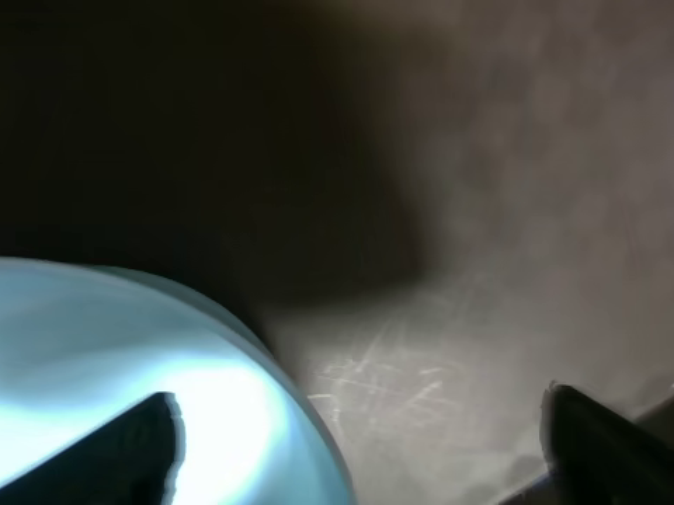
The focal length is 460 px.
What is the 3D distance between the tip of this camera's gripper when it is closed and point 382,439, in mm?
46

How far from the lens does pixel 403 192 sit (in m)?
0.121

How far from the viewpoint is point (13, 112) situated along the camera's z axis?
104 millimetres

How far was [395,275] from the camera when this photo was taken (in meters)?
0.125

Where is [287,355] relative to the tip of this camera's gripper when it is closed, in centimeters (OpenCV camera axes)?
(-1.7, -0.6, 3.0)

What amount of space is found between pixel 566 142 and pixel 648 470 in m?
0.093

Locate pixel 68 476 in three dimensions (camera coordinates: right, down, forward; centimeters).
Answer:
(-3.7, 3.1, 6.4)

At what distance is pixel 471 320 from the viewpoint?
0.131 m

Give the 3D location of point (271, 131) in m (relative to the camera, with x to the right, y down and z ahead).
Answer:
(-0.016, -0.030, 0.113)

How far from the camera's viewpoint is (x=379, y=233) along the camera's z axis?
12.2 centimetres

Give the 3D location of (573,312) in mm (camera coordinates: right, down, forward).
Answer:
(73, 18, 136)

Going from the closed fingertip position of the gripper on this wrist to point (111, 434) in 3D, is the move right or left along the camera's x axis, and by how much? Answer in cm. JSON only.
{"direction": "left", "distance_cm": 4.0}

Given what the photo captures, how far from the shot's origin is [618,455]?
64 mm

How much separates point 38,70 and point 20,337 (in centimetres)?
6.0

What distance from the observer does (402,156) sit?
4.69 inches

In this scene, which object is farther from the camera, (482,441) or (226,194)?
(482,441)

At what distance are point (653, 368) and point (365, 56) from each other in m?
0.135

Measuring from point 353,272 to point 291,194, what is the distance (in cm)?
2.7

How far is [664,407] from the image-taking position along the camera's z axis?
14.9 cm

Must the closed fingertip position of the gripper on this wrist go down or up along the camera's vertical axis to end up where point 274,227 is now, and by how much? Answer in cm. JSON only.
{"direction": "up", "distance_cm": 4.0}

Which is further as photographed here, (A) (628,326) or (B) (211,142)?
(A) (628,326)

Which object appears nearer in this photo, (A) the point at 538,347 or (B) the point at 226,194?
(B) the point at 226,194

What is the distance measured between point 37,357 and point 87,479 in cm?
5.5

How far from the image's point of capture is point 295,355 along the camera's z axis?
0.125 meters

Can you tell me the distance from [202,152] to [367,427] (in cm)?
8.9
